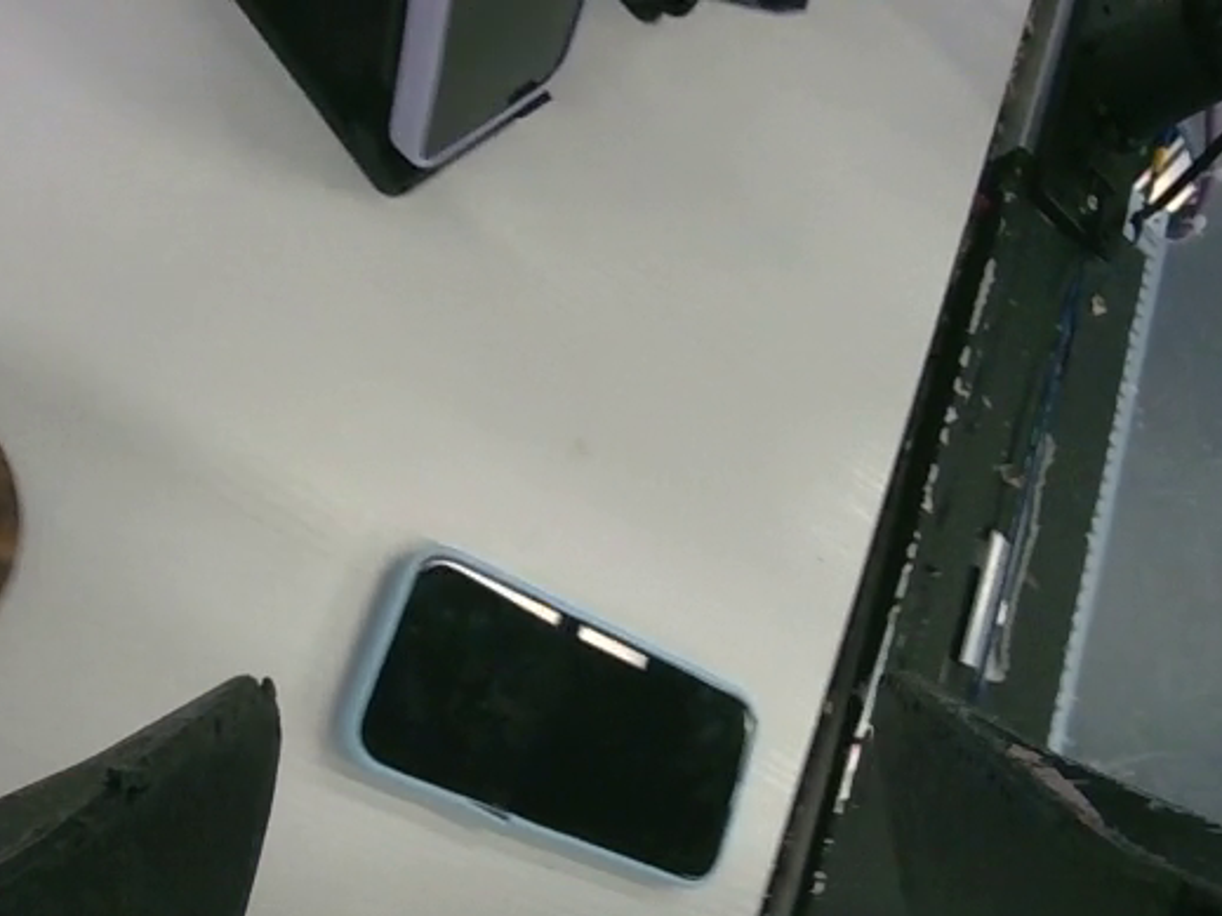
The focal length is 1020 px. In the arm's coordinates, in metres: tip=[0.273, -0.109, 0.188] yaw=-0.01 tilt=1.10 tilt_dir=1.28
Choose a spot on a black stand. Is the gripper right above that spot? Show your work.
Black stand: at (337, 64)
Where the gripper would land: (292, 710)
Gap right in the picture ≈ 0.005 m
Gap up in the picture ≈ 0.210 m
Picture right, in the arm's axes = (cos(yaw), sin(yaw)) = (cos(-0.01), sin(-0.01)) = (1.000, -0.010)
Picture up, in the arm's axes = (-sin(yaw), cos(yaw)) = (0.010, 1.000)
Move = gap right * picture right + gap up * picture up = 0.005 * (1.000, -0.010) + 0.210 * (0.010, 1.000) = (0.007, 0.210) m
New position = tip + move = (0.273, -0.109) + (0.007, 0.210) = (0.280, 0.101) m
Distance to move = sqrt(0.007^2 + 0.210^2) = 0.210 m
Lined up (within 0.02 m)? 0.210 >= 0.02, so no
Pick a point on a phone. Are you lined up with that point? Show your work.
Phone: at (523, 712)
Where the gripper would land: (292, 710)
Gap right in the picture ≈ 0.074 m
Gap up in the picture ≈ 0.000 m
Picture right, in the arm's axes = (cos(yaw), sin(yaw)) = (cos(-0.01), sin(-0.01)) = (1.000, -0.010)
Picture up, in the arm's axes = (-sin(yaw), cos(yaw)) = (0.010, 1.000)
Move = gap right * picture right + gap up * picture up = 0.074 * (1.000, -0.010) + 0.000 * (0.010, 1.000) = (0.074, -0.001) m
New position = tip + move = (0.273, -0.109) + (0.074, -0.001) = (0.347, -0.110) m
Distance to move = sqrt(0.074^2 + (-0.001)^2) = 0.074 m
Lined up (within 0.02 m)? 0.074 >= 0.02, so no
